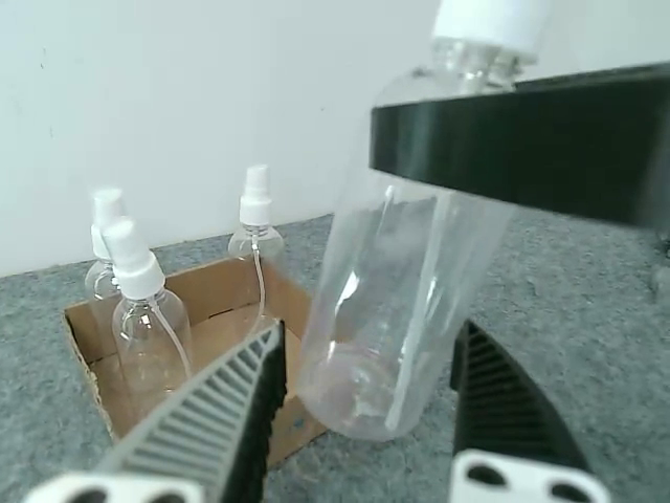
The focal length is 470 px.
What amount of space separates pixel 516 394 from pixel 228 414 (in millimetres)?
57

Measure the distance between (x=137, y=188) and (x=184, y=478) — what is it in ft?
1.747

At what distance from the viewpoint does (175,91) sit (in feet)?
1.703

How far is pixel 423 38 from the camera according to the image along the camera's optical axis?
0.628 m

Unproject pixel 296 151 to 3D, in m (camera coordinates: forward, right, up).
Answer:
(0.626, -0.051, 0.138)

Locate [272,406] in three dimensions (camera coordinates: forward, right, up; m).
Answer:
(0.110, -0.015, -0.035)

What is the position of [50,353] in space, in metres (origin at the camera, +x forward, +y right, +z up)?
(0.424, -0.254, -0.087)

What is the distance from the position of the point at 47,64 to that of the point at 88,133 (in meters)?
0.074

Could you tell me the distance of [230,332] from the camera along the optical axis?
447 mm

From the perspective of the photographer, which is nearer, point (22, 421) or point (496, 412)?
point (496, 412)

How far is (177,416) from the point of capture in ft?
0.297

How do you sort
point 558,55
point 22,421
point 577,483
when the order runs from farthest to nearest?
point 558,55
point 22,421
point 577,483

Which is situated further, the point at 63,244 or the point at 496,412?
the point at 63,244

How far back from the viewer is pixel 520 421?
8.8cm

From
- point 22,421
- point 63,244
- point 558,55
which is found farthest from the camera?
point 558,55

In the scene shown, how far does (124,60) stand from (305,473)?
0.426m

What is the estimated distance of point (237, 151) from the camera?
0.588 meters

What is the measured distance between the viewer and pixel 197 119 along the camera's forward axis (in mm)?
545

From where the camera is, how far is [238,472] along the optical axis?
0.271 feet

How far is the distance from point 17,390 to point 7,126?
254 mm

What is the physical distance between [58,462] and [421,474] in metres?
0.256

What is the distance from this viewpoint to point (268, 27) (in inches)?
20.84

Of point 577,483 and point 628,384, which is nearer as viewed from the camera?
point 577,483
